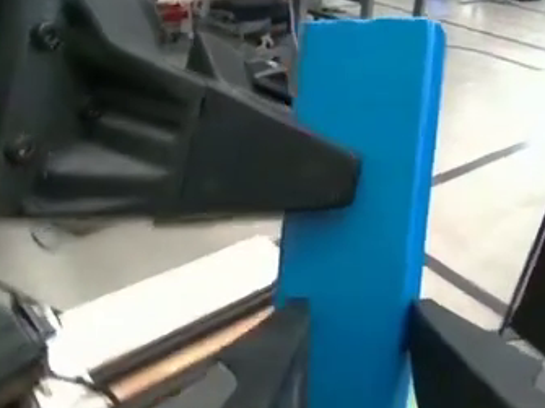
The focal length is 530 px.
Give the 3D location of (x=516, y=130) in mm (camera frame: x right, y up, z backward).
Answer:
(1558, 466, -3255)

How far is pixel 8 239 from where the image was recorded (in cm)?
217.5

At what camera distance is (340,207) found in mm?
99

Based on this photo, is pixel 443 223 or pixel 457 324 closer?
pixel 457 324

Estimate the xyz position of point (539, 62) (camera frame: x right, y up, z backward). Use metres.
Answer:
(2.355, 1.248, -4.499)

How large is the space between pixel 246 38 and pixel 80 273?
250.8 cm

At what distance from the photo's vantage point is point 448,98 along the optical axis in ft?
12.185

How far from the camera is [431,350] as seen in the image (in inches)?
3.42

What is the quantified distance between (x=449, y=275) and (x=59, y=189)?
2.078m

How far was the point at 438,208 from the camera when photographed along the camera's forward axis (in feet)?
8.067

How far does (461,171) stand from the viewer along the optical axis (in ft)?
9.126

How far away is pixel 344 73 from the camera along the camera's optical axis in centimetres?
9.7

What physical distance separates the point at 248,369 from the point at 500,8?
22.977 feet

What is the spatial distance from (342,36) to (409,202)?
3.3 cm

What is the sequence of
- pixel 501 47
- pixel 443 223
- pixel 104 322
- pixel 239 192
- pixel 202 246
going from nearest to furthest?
1. pixel 239 192
2. pixel 104 322
3. pixel 202 246
4. pixel 443 223
5. pixel 501 47

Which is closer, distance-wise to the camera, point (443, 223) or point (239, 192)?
point (239, 192)

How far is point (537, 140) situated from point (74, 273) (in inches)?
106.60

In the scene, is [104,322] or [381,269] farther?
[104,322]

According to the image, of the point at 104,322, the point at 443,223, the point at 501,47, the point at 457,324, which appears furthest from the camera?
the point at 501,47

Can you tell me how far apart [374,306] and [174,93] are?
2.37 inches

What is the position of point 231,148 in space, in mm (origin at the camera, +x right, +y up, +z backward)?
(-8, 11, -110)

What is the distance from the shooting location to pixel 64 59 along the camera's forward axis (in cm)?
11.8

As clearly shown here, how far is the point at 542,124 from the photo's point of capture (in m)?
3.359
